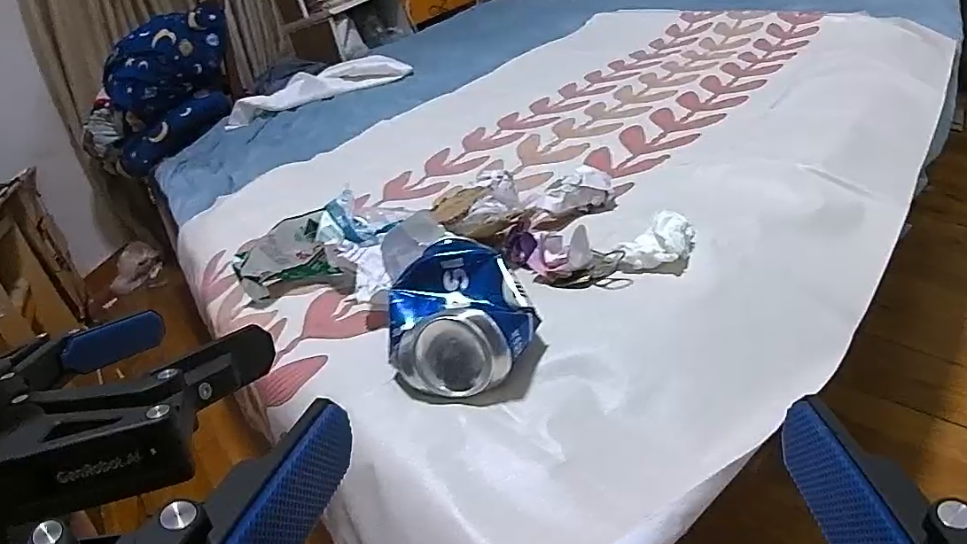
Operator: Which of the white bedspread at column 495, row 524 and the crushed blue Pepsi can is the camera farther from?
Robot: The crushed blue Pepsi can.
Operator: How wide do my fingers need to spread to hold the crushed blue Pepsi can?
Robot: Around 9.6 cm.
